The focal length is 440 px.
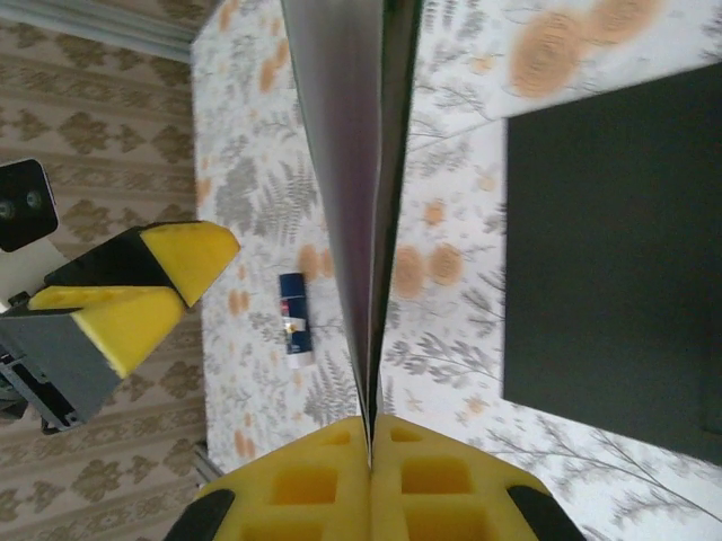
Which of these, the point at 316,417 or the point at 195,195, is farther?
the point at 195,195

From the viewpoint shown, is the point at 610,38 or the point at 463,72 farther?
the point at 463,72

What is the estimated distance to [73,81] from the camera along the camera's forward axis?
0.700 m

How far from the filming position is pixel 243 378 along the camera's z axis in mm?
613

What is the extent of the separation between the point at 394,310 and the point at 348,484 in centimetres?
29.4

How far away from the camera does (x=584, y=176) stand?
9.12 inches

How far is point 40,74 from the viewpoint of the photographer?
67.3cm

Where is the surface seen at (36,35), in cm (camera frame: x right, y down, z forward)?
(-50.4, -36.2, 67.2)

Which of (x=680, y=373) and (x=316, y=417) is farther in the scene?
(x=316, y=417)

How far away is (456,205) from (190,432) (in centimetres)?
71.2

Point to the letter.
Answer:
(359,192)

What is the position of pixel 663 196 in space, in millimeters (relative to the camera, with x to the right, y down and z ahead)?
(139, -34, 203)

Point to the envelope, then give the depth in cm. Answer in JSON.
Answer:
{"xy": [615, 259], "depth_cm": 22.1}

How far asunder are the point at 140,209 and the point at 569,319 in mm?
730

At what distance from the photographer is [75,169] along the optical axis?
69.9 centimetres

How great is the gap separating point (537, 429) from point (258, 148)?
445 millimetres

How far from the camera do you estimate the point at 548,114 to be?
24.7 cm

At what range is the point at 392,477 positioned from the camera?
0.066 metres

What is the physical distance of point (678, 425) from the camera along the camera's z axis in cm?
20.1
